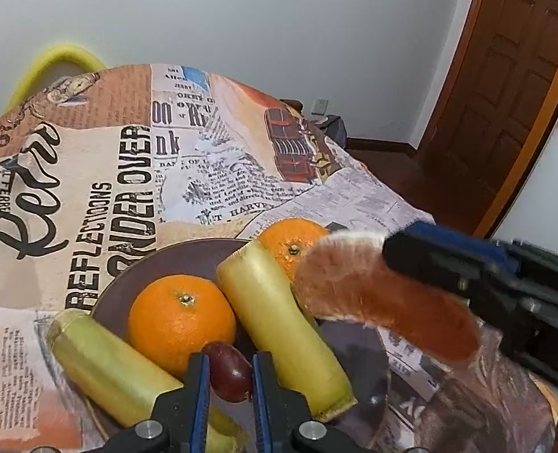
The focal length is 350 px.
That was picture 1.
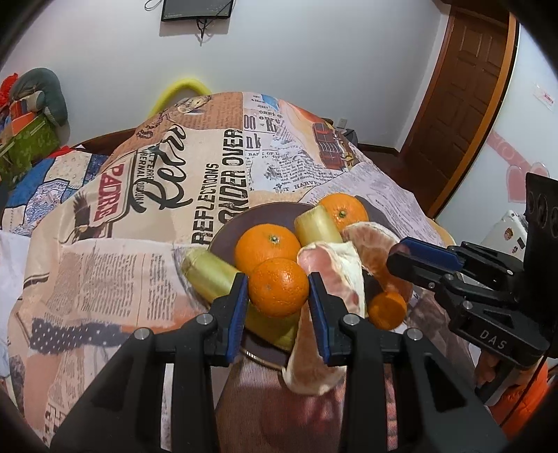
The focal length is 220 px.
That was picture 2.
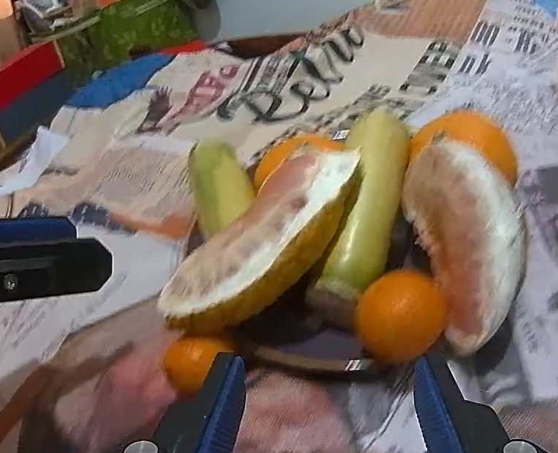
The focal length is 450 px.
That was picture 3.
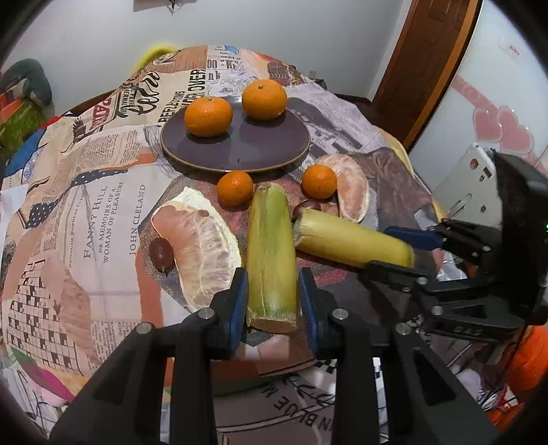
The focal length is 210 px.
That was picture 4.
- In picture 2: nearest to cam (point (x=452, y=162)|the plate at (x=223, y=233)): The plate at (x=223, y=233).
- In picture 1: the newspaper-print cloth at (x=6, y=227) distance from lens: 250 mm.
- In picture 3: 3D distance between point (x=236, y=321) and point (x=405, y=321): 70 mm.
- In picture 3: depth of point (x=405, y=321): 163 mm.
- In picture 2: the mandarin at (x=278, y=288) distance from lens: 104 mm.
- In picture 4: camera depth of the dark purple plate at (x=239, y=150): 245 mm.
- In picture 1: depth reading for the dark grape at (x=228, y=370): 115 mm.
